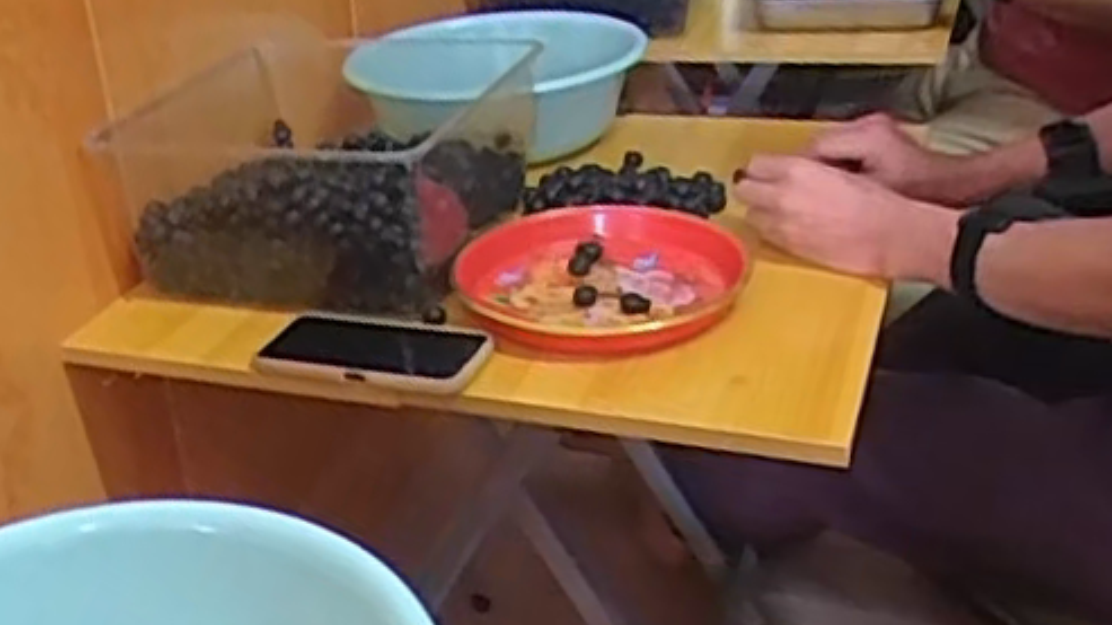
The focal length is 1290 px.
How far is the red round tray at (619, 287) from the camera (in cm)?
96.2
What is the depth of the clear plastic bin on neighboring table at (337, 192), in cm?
109.0
